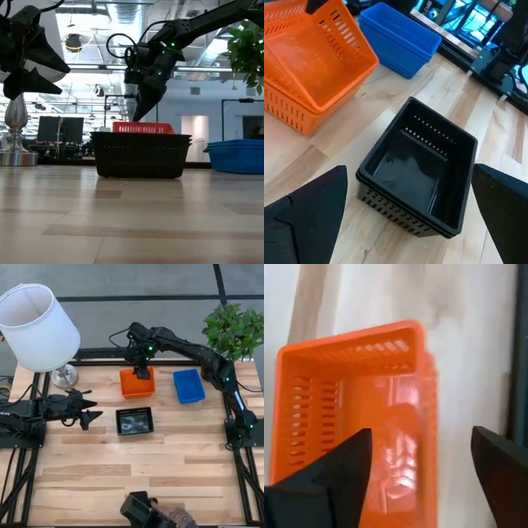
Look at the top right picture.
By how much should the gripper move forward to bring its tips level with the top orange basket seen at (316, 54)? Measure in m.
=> 0.270 metres
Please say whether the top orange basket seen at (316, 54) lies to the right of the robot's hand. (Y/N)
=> N
